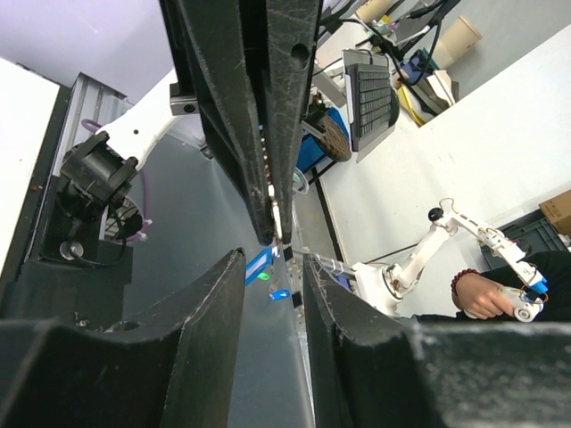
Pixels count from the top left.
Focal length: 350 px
(1) what depth is the point at (109,193) at
(Unit: cm)
Solution: approximately 44.8 cm
(2) Which is closest to the camera between the point at (438,278) and the point at (418,16)?
Solution: the point at (418,16)
(3) Which is at a greater distance from the camera, the point at (259,192) or the point at (395,258)?
Solution: the point at (395,258)
(4) From this vantage point, how far off is the point at (434,22), in cm?
Solution: approximately 48.3 cm
(5) What's the distance between the point at (418,16) and the point at (505,108), in cm?
Solution: approximately 197.6 cm
(6) What's the spatial distance between the point at (395,258) and the point at (434,22), in cm?
Solution: approximately 198.5 cm
(7) From this vantage point, how far off is the point at (505,108), in cm?
Solution: approximately 209.1 cm
(8) distance the point at (259,192) and the point at (438,278)
(Unit: cm)
Solution: approximately 217.3 cm
